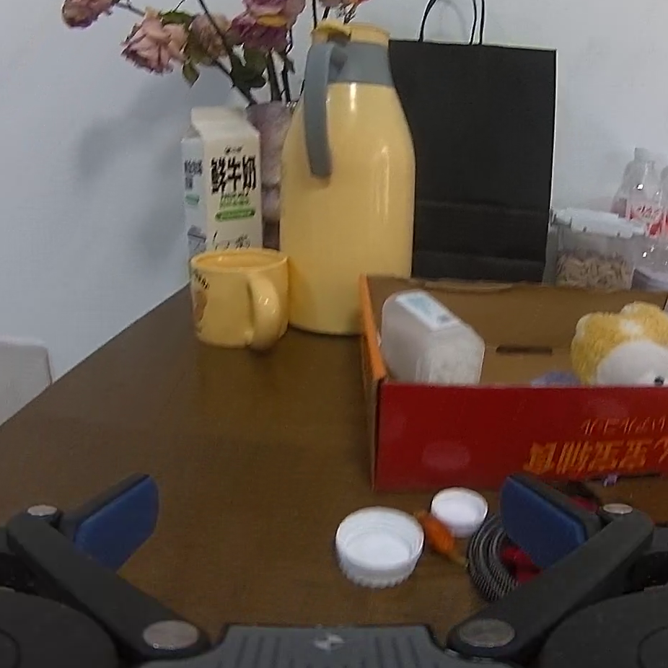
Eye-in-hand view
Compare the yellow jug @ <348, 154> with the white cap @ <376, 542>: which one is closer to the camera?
white cap
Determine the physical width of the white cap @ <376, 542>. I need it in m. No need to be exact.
0.04
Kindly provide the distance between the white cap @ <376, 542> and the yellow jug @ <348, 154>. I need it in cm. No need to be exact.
36
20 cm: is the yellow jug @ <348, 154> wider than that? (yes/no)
no
